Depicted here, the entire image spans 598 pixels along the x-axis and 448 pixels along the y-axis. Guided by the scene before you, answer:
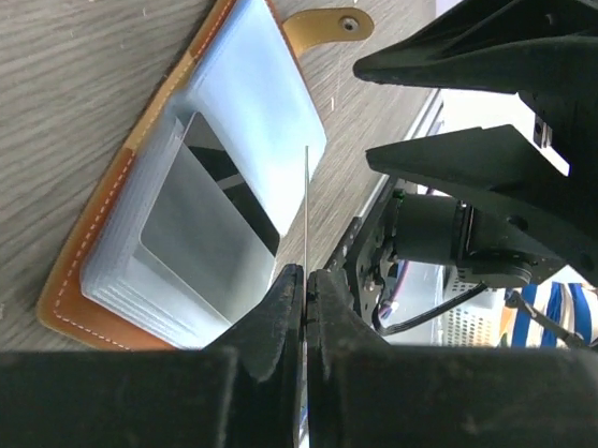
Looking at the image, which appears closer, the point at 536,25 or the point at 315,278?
the point at 315,278

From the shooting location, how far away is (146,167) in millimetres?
148

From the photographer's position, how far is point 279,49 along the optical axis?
20.6 cm

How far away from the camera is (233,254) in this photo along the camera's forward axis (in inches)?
7.48

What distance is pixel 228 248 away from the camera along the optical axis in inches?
7.34

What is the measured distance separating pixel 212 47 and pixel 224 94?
17 mm

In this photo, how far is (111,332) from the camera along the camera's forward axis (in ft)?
0.475

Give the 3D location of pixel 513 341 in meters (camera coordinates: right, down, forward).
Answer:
(0.672, 0.368, 1.431)

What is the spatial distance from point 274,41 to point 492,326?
2.375 ft

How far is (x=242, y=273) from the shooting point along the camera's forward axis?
19.7cm

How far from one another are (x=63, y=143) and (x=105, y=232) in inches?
1.10

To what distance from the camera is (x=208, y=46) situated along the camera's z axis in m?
0.171

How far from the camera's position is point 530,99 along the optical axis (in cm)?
21.1

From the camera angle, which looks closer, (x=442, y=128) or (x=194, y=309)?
(x=194, y=309)

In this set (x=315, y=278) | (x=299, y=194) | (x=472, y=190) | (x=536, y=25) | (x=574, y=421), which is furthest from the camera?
(x=299, y=194)

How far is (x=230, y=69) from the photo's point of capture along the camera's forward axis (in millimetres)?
175

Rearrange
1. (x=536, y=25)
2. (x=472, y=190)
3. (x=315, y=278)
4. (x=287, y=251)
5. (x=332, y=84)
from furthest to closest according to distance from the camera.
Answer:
(x=332, y=84), (x=287, y=251), (x=472, y=190), (x=536, y=25), (x=315, y=278)

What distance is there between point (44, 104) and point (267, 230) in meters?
0.110

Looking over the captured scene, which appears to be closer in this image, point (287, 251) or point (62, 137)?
point (62, 137)

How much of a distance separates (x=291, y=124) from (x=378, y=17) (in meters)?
0.193

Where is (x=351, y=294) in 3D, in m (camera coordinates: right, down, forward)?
(0.041, 0.055, 0.361)

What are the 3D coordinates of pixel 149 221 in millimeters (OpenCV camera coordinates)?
(-47, -1, 146)

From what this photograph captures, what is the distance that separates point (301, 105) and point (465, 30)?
0.082m
